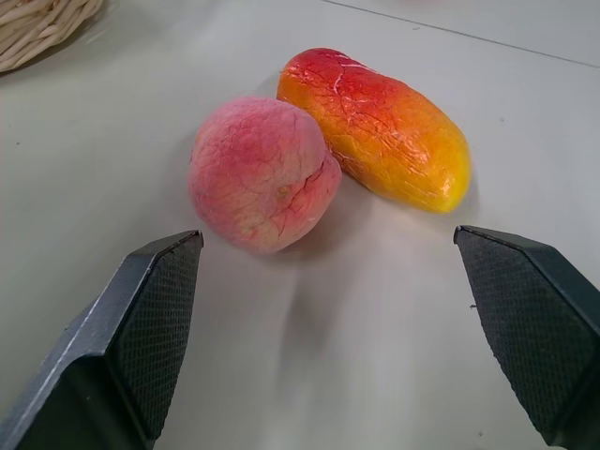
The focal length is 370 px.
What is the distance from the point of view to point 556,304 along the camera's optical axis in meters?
0.064

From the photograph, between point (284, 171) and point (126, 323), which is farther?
point (284, 171)

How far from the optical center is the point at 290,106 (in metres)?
0.142

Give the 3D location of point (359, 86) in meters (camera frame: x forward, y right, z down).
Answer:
(0.174, 0.030, -0.065)

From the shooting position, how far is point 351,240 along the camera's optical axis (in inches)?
6.68

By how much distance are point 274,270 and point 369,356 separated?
5.1cm

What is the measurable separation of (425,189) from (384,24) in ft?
0.621

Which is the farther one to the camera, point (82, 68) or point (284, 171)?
point (82, 68)

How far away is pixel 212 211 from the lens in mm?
136

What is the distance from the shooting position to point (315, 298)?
0.496 ft

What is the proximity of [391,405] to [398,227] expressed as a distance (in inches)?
3.12

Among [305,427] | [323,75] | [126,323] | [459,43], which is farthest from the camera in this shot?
[459,43]

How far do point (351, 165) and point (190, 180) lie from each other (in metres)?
0.077

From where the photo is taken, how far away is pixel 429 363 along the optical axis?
5.35 inches

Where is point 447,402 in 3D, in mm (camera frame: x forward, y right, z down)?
(127, 53, 62)

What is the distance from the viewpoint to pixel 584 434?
61mm

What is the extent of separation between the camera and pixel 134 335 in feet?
0.204

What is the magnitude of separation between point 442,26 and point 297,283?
9.92 inches

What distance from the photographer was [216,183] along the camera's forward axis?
13.1 centimetres

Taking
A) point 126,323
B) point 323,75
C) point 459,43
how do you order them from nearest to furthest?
point 126,323 → point 323,75 → point 459,43

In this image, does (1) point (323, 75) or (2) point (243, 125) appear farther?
(1) point (323, 75)

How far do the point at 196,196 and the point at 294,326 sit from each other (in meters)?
0.062

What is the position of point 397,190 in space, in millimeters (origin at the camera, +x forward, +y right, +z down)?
(166, 46, -15)
